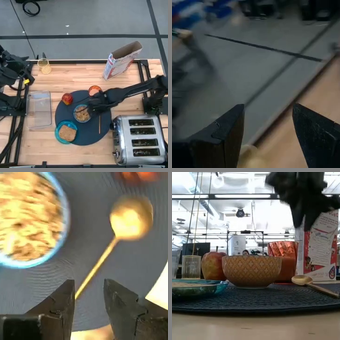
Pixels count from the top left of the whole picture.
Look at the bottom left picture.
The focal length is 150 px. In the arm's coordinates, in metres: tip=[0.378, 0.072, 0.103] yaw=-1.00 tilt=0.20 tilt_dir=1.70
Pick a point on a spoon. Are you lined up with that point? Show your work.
Spoon: at (129, 217)
Going straight down, the gripper lands at: (98, 248)
Gap right in the picture ≈ 0.038 m
Gap up in the picture ≈ 0.043 m
Picture right, in the arm's axes = (cos(yaw), sin(yaw)) = (cos(-1.00), sin(-1.00)) = (0.540, -0.841)
Picture up, in the arm's axes = (-sin(yaw), cos(yaw)) = (0.841, 0.540)
Move = gap right × picture right + gap up × picture up = 0.038 × (0.540, -0.841) + 0.043 × (0.841, 0.540) = (0.057, -0.009) m
Target = tip + move = (0.378, 0.072) + (0.057, -0.009) = (0.435, 0.063) m
Distance to move = √(0.057² + (-0.009)²) = 0.058 m
Lined up (within 0.02 m)? 0.058 ≥ 0.02, so no
